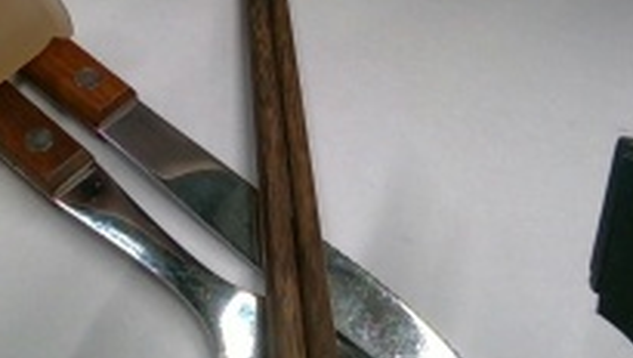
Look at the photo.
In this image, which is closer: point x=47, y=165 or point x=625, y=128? point x=47, y=165
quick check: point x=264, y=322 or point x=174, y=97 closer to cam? point x=264, y=322
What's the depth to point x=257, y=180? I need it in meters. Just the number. 0.152
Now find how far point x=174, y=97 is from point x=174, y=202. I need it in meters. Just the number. 0.030
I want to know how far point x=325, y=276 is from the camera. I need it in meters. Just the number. 0.134
